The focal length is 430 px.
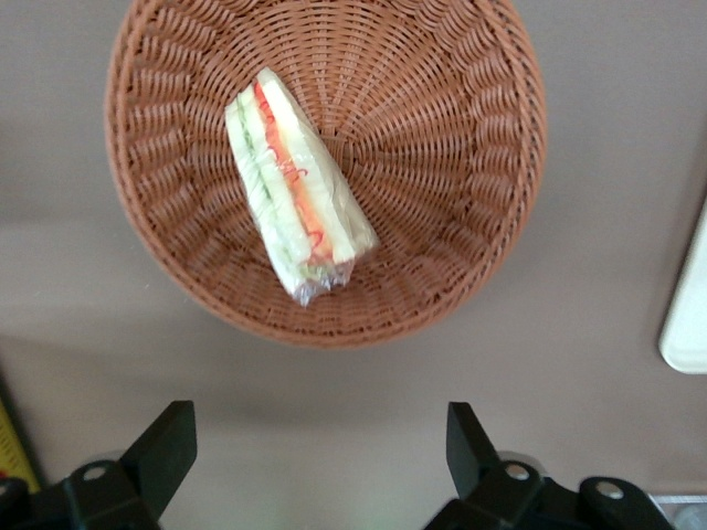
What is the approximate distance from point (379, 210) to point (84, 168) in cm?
24.1

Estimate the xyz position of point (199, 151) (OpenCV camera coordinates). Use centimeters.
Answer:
(-12.1, -9.1, 32.8)

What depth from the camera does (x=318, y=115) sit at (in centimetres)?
31.2

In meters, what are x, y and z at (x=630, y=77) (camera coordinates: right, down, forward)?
(0.200, -0.141, 0.311)

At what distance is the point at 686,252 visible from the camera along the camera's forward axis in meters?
0.367

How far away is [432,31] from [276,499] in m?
0.506

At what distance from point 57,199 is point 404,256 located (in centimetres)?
29.4

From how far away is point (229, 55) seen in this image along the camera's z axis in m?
0.301

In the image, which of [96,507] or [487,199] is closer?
[96,507]

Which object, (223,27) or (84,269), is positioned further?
(84,269)

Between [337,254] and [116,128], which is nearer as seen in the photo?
[337,254]

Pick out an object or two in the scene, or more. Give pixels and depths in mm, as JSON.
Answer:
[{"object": "sandwich", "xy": [296, 203], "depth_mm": 249}, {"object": "basket", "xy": [464, 166], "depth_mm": 329}]

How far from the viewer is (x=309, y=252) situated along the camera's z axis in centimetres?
24.3

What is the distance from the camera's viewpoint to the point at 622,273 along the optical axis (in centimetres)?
37.6

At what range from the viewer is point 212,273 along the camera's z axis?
13.45 inches

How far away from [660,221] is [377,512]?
1.417 ft

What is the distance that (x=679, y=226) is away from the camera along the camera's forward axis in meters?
0.358

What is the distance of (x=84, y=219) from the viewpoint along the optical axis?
363 mm
